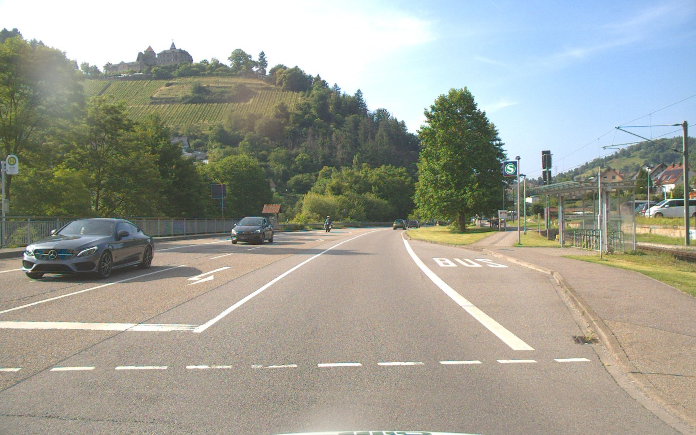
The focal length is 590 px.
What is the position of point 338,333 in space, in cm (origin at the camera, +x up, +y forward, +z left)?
(-153, 786, 20)

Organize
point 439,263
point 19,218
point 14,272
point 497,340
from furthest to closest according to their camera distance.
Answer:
point 19,218 → point 439,263 → point 14,272 → point 497,340

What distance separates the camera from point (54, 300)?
35.1 ft

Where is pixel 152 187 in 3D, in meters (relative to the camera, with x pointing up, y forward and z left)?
(1.90, 44.14, 15.21)

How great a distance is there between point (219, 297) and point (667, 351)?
7734 mm

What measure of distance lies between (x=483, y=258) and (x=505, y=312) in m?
14.4

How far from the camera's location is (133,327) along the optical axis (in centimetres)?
823

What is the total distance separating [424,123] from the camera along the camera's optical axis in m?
64.6

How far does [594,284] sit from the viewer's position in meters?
13.7

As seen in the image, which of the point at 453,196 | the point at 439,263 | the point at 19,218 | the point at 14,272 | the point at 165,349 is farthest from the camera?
the point at 453,196

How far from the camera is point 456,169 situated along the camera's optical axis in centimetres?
6821

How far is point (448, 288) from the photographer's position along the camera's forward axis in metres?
13.2

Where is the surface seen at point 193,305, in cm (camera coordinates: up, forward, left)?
(-152, 1018, 279)

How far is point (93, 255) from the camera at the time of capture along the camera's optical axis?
14267 mm

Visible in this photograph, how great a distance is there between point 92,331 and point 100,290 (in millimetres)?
4633

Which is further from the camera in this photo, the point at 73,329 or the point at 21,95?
the point at 21,95

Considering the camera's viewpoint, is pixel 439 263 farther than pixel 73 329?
Yes

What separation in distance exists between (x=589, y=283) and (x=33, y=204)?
974 inches

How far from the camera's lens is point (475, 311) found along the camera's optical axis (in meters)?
9.83

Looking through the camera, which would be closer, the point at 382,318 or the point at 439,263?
the point at 382,318

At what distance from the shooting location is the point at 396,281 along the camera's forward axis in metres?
14.6

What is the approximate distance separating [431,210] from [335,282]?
47.5 metres

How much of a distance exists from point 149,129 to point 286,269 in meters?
43.9
